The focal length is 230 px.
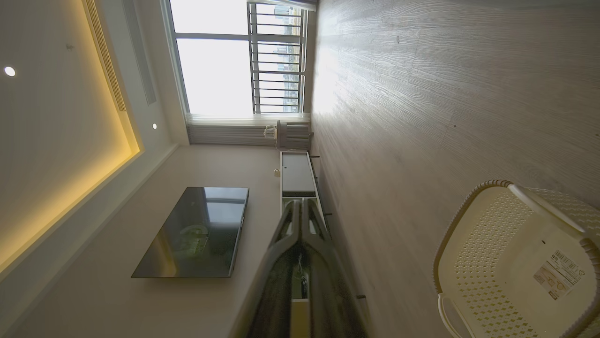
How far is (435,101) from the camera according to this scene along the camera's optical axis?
74.7 centimetres

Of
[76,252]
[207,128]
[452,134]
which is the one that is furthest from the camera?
[207,128]

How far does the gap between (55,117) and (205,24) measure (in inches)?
95.19

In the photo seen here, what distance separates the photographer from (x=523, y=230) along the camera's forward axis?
0.42 meters

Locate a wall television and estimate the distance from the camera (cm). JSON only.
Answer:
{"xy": [197, 233], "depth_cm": 219.7}

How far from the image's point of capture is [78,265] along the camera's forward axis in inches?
79.23

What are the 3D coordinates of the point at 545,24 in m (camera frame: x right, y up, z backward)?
(0.467, 0.272, -0.411)

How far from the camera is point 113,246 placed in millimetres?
2189

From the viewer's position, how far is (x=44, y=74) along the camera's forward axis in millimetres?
2173

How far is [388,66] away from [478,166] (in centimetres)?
67.8

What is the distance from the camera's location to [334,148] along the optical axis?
217.7 cm

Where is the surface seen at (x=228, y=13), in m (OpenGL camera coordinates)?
(-1.072, 2.359, -3.505)

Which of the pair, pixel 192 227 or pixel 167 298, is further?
pixel 192 227

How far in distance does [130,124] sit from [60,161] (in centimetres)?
98.5

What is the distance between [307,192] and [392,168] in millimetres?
1165

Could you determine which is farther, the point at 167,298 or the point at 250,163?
the point at 250,163

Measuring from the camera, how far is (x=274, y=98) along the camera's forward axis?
398.3cm

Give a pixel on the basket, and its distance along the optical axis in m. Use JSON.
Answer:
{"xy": [491, 243], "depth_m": 0.444}

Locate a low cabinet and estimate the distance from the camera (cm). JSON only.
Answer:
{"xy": [296, 173], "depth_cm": 242.5}

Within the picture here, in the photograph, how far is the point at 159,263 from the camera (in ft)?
6.26
